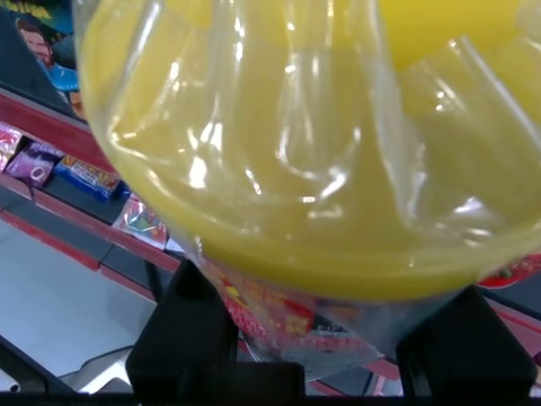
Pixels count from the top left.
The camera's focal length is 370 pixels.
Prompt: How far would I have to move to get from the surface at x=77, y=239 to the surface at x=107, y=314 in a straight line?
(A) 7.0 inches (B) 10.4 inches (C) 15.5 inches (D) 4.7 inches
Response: (B) 10.4 inches

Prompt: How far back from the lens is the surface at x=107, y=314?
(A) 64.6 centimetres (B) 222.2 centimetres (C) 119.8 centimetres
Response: (C) 119.8 centimetres

